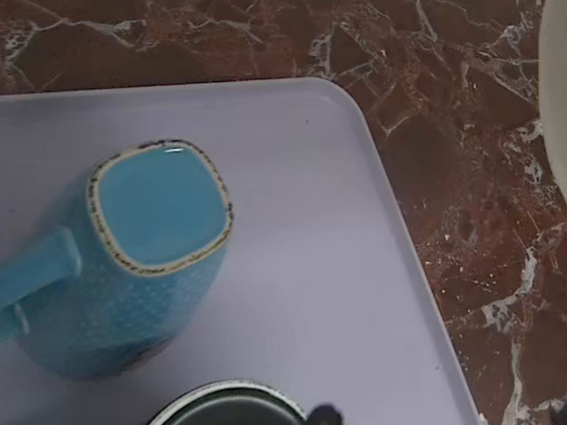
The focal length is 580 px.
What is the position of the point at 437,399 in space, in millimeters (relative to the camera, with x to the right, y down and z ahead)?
(102, 112, 385)

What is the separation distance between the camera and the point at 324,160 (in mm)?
417

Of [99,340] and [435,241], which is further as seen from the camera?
[435,241]

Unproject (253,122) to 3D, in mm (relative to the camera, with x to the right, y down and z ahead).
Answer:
(-16, -58, 405)

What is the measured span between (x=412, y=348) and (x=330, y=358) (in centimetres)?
5.9

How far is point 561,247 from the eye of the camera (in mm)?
487

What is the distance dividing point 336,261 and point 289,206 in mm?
45

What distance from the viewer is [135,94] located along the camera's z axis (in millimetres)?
370

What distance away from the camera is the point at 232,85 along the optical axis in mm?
396

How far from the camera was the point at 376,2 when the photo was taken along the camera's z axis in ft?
1.66

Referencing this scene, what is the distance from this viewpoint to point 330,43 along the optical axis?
46.3 cm

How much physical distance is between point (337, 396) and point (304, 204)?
11.1 centimetres

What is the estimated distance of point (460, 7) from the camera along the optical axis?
1.817 feet

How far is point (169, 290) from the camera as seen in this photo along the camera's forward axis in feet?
0.83

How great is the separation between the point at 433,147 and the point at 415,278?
116 mm

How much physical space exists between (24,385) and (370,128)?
0.834 ft

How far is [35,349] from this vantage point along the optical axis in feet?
1.00

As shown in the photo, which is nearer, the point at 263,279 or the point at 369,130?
the point at 263,279

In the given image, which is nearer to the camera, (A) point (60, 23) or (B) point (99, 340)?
(B) point (99, 340)

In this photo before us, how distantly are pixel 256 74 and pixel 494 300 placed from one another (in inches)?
9.33

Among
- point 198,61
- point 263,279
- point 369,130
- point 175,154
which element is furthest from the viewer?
point 369,130

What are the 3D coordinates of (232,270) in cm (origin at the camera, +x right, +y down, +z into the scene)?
(-2.3, 2.8, 36.5)

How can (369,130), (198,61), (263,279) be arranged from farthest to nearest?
(369,130)
(198,61)
(263,279)
